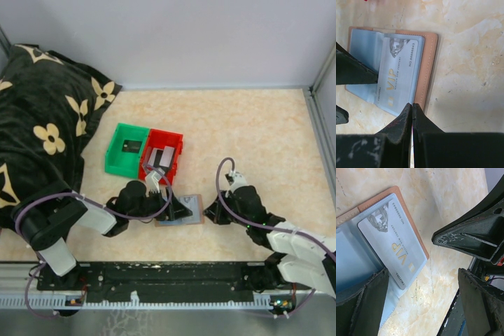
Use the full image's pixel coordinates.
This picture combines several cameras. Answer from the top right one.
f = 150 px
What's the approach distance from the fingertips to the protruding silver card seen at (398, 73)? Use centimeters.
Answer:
4.2 centimeters
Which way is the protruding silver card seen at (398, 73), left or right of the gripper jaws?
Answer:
left
